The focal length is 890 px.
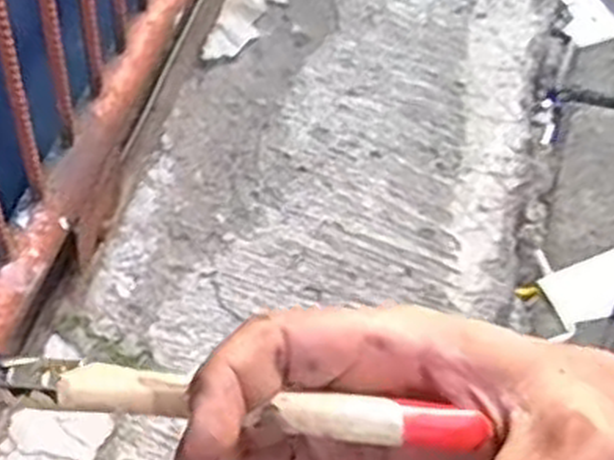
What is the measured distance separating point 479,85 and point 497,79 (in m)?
0.031

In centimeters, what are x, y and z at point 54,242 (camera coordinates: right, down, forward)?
(-19.8, 1.0, 67.3)

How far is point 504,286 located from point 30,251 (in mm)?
564

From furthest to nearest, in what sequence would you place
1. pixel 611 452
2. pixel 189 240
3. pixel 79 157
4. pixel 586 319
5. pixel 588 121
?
pixel 588 121, pixel 586 319, pixel 189 240, pixel 79 157, pixel 611 452

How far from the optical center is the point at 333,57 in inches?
43.76

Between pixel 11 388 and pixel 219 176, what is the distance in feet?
2.416

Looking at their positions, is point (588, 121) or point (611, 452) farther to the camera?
point (588, 121)

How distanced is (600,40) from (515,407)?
1252mm

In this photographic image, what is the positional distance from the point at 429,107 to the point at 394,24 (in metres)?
0.137

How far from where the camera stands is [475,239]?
1035 mm

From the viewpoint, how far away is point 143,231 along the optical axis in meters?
0.884

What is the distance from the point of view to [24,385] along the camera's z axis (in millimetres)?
225

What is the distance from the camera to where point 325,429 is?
0.228m

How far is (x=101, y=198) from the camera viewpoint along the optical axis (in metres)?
0.778

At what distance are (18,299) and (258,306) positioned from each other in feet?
1.007

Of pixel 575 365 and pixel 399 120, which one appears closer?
pixel 575 365

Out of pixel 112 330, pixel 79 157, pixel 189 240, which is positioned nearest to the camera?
pixel 79 157

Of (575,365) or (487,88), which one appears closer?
(575,365)

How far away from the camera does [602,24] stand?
55.19 inches

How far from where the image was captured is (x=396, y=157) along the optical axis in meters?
1.061

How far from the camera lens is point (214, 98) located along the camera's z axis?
1006mm

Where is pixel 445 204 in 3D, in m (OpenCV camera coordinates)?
(0.154, -0.028, 1.046)

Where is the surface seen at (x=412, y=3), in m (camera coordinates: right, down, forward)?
(0.135, -0.299, 1.218)
